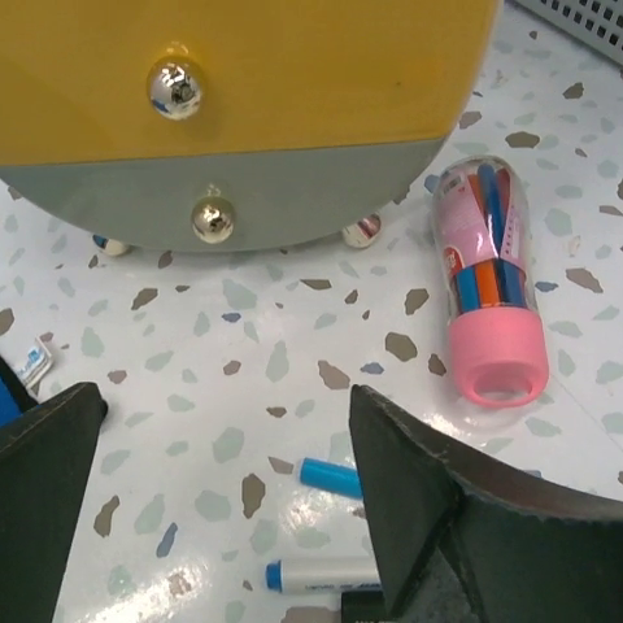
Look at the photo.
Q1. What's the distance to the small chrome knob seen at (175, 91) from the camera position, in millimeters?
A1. 183mm.

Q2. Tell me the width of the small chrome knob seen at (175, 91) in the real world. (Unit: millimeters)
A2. 19mm.

